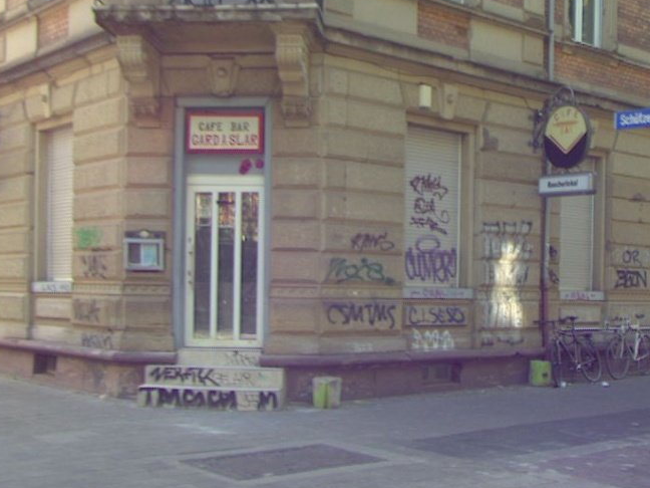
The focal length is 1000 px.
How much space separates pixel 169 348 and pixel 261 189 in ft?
7.72

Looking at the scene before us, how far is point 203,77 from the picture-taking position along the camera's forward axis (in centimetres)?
1306

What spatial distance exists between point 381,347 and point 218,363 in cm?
225

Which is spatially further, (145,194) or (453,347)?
(453,347)

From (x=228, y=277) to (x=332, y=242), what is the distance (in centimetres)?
154

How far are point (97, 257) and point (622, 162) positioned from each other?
30.4 ft

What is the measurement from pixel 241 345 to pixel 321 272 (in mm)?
1462

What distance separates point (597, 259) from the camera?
17.3 metres

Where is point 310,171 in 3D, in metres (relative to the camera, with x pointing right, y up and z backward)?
(-0.18, 0.90, -12.87)

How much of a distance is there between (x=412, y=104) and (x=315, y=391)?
4.12 m

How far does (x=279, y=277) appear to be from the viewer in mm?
12899

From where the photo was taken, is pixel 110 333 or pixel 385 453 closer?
pixel 385 453

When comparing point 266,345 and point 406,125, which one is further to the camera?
point 406,125

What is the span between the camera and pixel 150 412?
458 inches

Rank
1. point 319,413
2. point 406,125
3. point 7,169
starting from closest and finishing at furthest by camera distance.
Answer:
point 319,413
point 406,125
point 7,169

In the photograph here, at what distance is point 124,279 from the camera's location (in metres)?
13.1

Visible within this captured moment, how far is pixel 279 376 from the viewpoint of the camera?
493 inches

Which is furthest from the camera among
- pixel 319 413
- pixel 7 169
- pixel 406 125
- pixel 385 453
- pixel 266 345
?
pixel 7 169

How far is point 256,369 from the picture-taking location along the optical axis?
41.2ft

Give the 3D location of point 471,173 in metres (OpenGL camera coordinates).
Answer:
(2.19, 1.01, -14.85)

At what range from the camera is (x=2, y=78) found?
51.6ft

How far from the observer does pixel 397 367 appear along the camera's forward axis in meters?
13.6

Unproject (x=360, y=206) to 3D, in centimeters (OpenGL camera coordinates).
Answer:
(48, 47, -1324)
